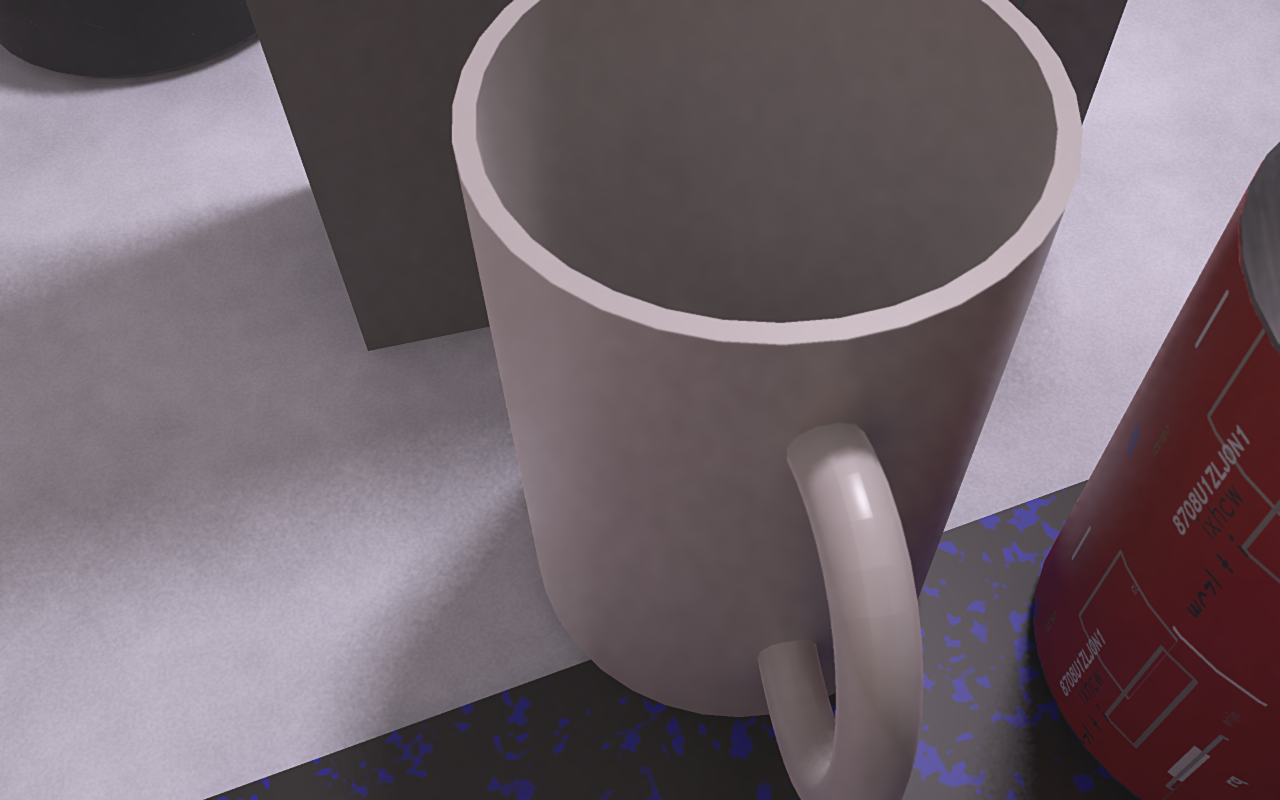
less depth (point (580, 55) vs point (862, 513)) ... Point (862, 513).
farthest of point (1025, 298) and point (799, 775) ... Point (799, 775).
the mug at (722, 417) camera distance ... 13.9 cm.
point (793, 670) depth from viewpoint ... 19.1 cm.
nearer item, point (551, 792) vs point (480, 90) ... Point (480, 90).
